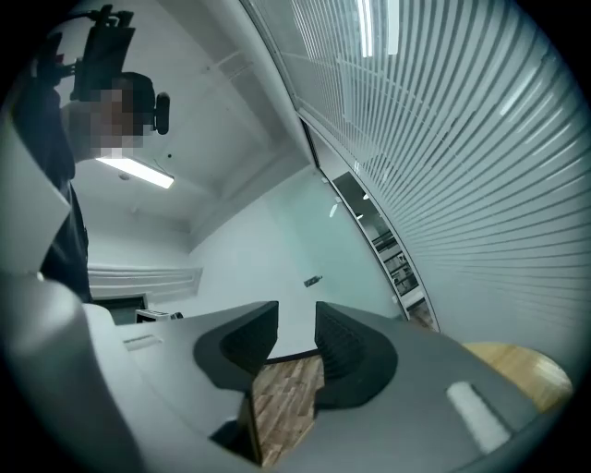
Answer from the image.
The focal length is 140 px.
In camera coordinates, the surface at (239, 234) has a depth of 2.20 m.
Between the surface at (294, 348) and the surface at (371, 133), the one lying at greater depth is the surface at (294, 348).
The camera is separated from the surface at (279, 207) by 2.00 m.
The depth of the surface at (247, 243) is 2.11 m.
